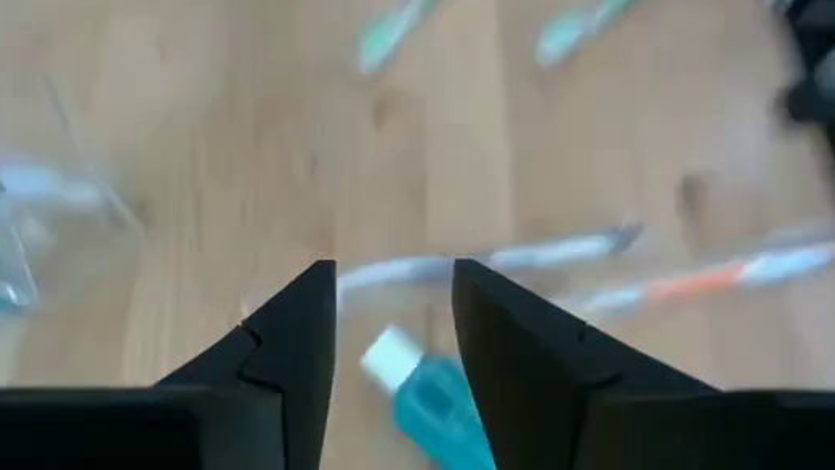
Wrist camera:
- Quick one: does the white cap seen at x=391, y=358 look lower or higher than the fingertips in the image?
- Lower
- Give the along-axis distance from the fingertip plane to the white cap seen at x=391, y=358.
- About 87 millimeters
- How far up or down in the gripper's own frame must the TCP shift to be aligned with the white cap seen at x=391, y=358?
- 89 millimeters down
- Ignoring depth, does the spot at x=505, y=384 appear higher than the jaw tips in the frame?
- No
